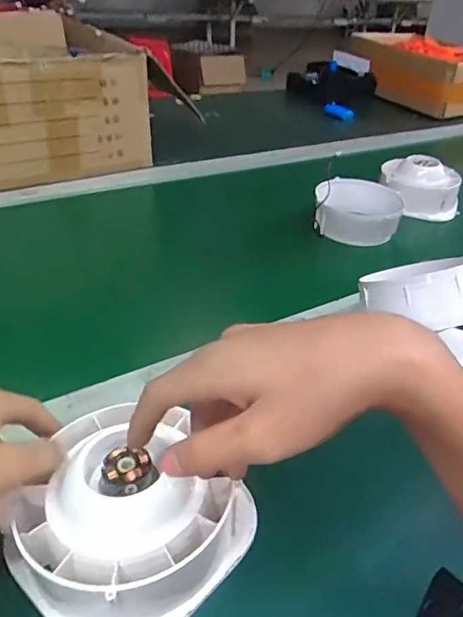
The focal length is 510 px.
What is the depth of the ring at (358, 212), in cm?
72.7
